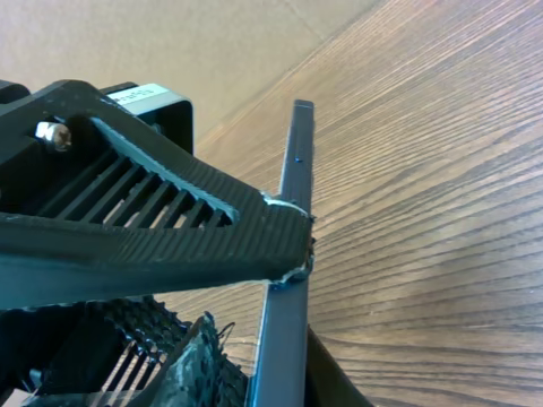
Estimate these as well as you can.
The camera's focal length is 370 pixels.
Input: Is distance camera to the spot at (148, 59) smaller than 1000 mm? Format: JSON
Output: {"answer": true}
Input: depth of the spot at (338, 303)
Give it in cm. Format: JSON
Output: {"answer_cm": 27.6}
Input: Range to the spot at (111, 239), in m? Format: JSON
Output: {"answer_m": 0.066}
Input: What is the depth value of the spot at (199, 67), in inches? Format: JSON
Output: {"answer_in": 22.1}
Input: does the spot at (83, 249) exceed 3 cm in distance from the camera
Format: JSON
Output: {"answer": true}
